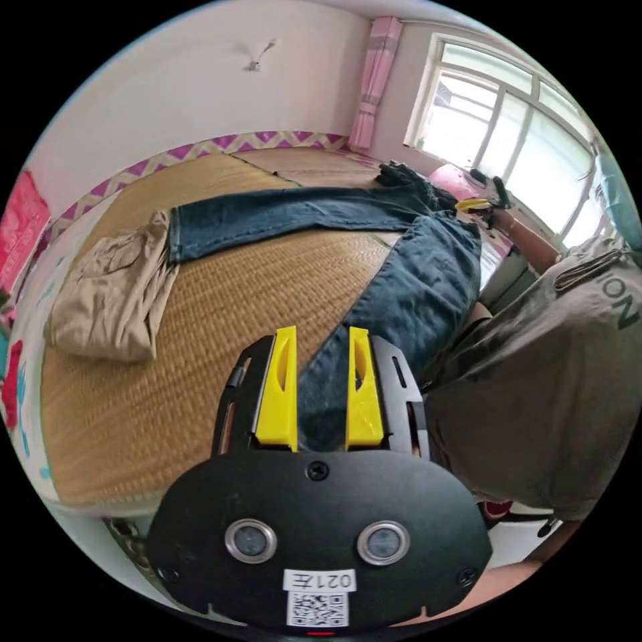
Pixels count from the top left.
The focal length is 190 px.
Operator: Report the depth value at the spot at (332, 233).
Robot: Around 47.9 cm.
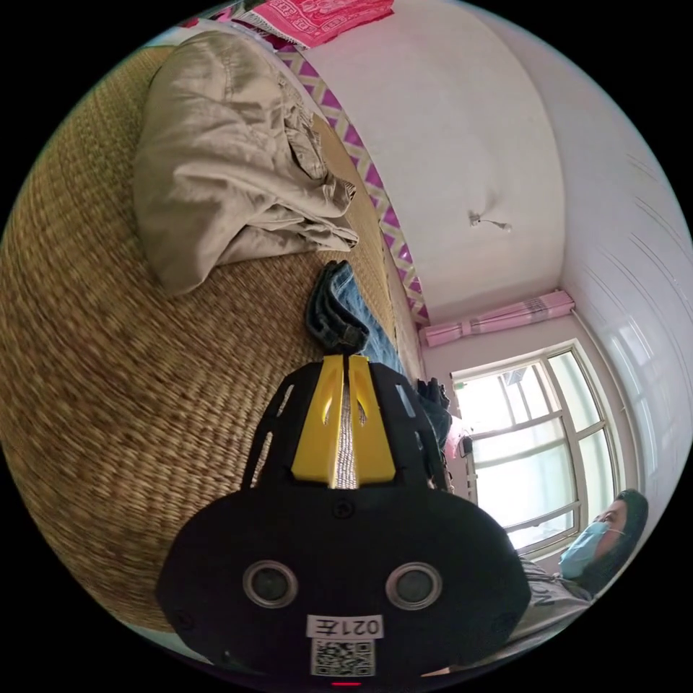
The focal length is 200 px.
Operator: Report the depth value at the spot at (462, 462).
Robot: Around 179.9 cm.
